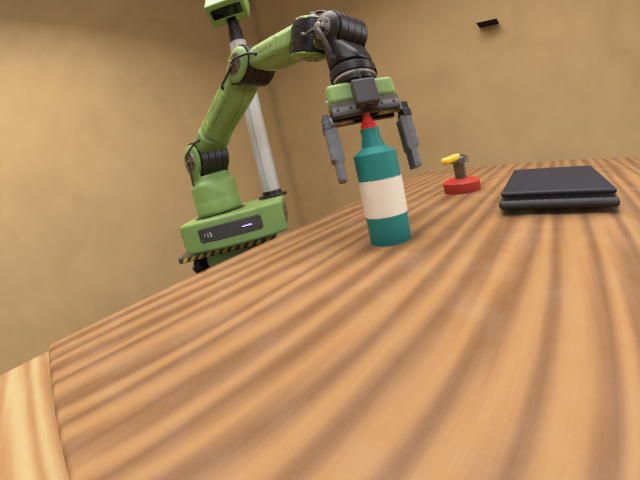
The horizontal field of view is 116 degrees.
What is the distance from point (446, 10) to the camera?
1608 millimetres

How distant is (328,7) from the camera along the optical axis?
2.12 meters

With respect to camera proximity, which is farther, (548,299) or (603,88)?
(603,88)

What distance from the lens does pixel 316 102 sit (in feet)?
8.34

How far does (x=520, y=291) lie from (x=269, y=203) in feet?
2.10

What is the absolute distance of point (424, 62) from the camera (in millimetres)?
1864

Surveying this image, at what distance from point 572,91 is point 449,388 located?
2105 millimetres

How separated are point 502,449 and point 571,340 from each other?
9.5cm

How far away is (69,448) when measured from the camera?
13.4 cm

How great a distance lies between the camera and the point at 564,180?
1.340 feet

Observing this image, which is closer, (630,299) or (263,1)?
(630,299)

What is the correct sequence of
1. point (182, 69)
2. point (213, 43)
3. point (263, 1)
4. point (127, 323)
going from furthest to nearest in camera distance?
point (263, 1) > point (213, 43) > point (182, 69) > point (127, 323)

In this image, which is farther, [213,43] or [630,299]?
[213,43]

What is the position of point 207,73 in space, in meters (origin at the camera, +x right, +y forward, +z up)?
(-0.941, 2.270, 1.393)

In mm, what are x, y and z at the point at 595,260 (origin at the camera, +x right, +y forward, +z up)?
(264, 221, -20)

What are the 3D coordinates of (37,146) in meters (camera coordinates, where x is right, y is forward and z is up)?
(-1.754, 1.337, 0.580)

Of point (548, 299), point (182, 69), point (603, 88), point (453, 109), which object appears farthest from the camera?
point (182, 69)

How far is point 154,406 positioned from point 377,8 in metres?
2.58

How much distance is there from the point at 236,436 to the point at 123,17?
275.2 centimetres

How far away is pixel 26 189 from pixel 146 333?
191.8 cm

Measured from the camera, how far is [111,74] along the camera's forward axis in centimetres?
166.6

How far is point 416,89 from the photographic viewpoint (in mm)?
1980

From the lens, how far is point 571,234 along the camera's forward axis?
0.956 feet
